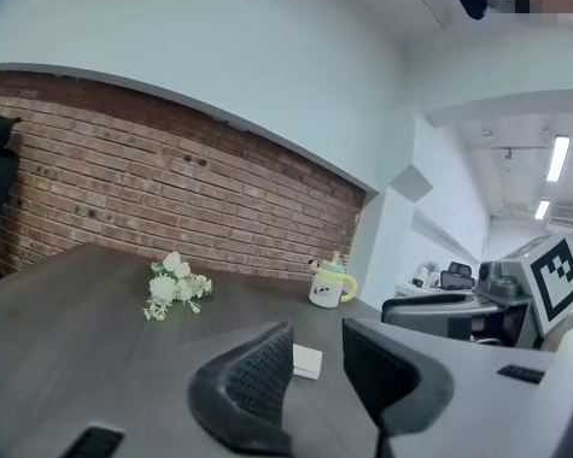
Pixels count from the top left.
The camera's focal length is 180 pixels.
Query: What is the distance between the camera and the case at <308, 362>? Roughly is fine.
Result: Around 286 millimetres.
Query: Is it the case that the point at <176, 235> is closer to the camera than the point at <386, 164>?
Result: Yes.
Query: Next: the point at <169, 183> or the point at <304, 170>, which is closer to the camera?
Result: The point at <169, 183>, by the look of it.
